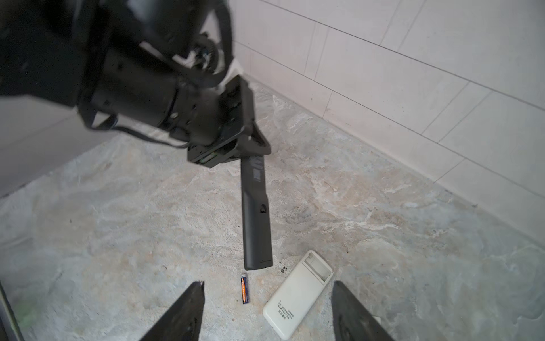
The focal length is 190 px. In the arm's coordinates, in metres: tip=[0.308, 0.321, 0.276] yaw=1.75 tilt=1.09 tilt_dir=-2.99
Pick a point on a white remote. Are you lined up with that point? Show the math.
White remote: pixel (294, 297)
Spot straight below the gripper: (251, 319)
Gap right in the picture ≈ 0.069 m
Gap up in the picture ≈ 0.027 m
Picture right, in the arm's axes = (cos(yaw), sin(yaw)) = (cos(1.75), sin(1.75)) = (-0.178, 0.984)
Picture up, in the arm's axes = (-sin(yaw), cos(yaw)) = (-0.984, -0.178)
Move = gap right × picture right + gap up × picture up = 0.069 × (-0.178, 0.984) + 0.027 × (-0.984, -0.178) = (-0.039, 0.063) m
Goal = tip + move = (0.308, 0.321) + (-0.039, 0.063) = (0.269, 0.384) m
Distance to move = √((-0.039)² + 0.063²) = 0.074 m
Lined up (within 0.02 m)? 0.074 ≥ 0.02, so no
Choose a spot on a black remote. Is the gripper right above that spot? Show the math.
Black remote: pixel (256, 212)
Spot straight below the gripper: (251, 319)
Gap right in the picture ≈ 0.000 m
Gap up in the picture ≈ 0.097 m
Picture right, in the arm's axes = (cos(yaw), sin(yaw)) = (cos(1.75), sin(1.75)) = (-0.178, 0.984)
Picture up, in the arm's axes = (-sin(yaw), cos(yaw)) = (-0.984, -0.178)
Move = gap right × picture right + gap up × picture up = 0.000 × (-0.178, 0.984) + 0.097 × (-0.984, -0.178) = (-0.095, -0.017) m
Goal = tip + move = (0.308, 0.321) + (-0.095, -0.017) = (0.213, 0.304) m
Distance to move = √((-0.095)² + (-0.017)²) = 0.097 m
Lined up (within 0.02 m)? 0.097 ≥ 0.02, so no
